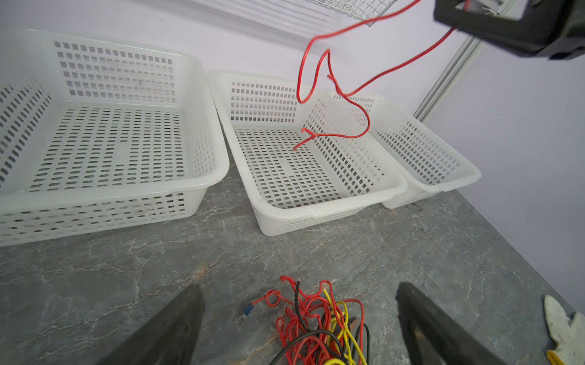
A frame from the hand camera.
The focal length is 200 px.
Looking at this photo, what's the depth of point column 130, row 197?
about 18.0 cm
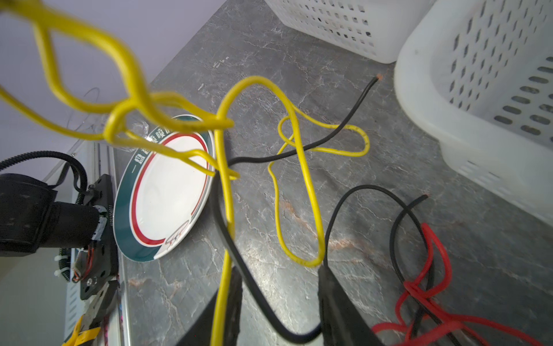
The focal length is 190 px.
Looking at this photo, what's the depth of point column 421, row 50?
about 9.0 cm
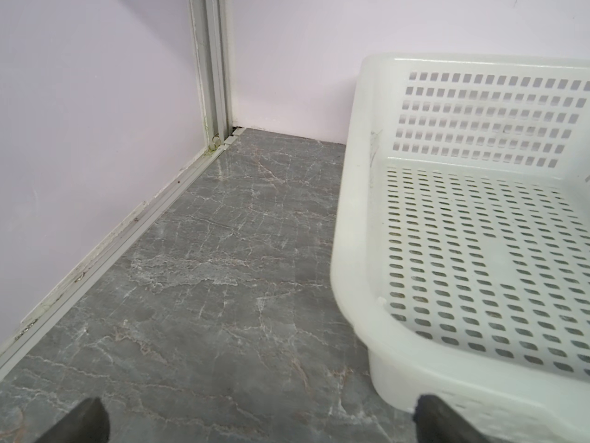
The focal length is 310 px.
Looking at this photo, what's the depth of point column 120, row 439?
about 16.0 cm
